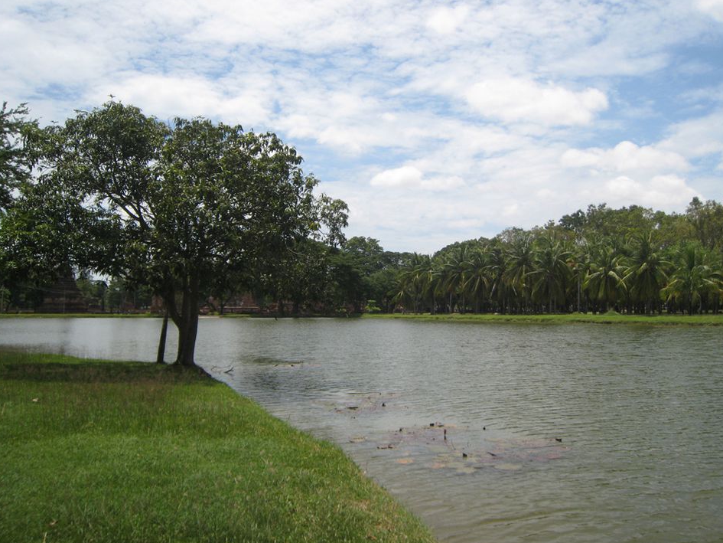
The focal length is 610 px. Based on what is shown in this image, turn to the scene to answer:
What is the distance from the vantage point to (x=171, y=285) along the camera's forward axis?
83.7 feet

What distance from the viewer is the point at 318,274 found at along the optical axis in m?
28.4

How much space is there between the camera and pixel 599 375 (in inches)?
1110

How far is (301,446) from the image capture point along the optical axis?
41.2 ft

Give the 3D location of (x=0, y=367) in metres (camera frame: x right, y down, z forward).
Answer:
(-14.21, 3.76, 24.16)

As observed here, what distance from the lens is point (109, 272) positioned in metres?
23.4

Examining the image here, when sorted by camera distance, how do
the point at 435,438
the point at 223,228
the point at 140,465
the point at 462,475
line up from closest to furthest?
the point at 140,465, the point at 462,475, the point at 435,438, the point at 223,228

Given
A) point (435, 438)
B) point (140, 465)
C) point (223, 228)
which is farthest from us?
point (223, 228)

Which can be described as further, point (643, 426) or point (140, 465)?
point (643, 426)

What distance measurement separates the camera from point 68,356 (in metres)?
32.5

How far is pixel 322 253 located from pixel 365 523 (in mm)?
21156

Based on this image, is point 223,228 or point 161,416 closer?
point 161,416

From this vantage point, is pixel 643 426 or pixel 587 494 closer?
pixel 587 494

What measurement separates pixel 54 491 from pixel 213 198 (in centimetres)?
1613

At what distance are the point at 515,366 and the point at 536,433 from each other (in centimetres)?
1674

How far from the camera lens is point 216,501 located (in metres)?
8.37

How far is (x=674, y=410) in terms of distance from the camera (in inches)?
763

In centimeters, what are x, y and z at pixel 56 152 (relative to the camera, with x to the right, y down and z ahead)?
(-1204, -469, 2416)

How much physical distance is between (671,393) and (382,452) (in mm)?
13905

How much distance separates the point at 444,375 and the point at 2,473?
74.2 feet

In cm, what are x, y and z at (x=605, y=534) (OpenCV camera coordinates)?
(384, 414, 958)

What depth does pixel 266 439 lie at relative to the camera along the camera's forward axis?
42.2 feet

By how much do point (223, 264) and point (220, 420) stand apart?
11663 mm
